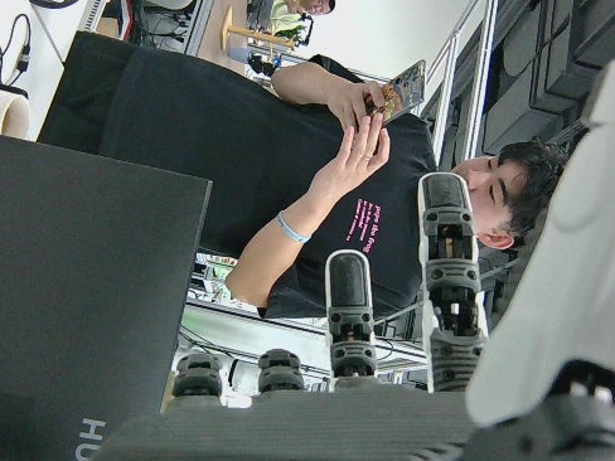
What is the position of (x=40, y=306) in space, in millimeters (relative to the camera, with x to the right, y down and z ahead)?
(-220, 63, 483)

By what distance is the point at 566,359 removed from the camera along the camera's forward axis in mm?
85

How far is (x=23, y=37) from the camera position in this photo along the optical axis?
0.956 metres

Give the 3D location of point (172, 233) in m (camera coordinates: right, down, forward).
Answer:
(-0.114, 0.003, 0.493)

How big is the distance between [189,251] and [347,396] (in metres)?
0.404

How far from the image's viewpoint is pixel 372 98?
3.666 feet

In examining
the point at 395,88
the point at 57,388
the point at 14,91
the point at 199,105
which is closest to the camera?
the point at 57,388

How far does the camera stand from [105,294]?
48.7cm

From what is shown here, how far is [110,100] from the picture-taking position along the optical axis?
117.5cm

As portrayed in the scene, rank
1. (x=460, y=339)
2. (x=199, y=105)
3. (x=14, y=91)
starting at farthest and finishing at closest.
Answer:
(x=199, y=105), (x=14, y=91), (x=460, y=339)

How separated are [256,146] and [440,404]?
1.133 metres

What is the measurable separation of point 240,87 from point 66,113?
1.151ft

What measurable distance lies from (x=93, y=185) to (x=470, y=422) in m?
0.450

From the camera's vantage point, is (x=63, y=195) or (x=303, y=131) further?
(x=303, y=131)

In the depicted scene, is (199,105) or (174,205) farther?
(199,105)

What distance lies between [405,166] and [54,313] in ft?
3.120

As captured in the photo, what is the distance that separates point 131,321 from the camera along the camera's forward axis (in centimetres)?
48.8

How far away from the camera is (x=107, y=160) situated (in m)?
0.494

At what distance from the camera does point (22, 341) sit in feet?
1.578

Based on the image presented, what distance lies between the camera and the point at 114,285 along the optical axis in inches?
19.21

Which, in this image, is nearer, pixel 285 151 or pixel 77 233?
pixel 77 233

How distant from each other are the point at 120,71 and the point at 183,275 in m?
0.830

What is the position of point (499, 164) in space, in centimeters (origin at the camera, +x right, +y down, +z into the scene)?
(41.8, -14.4, 127.1)
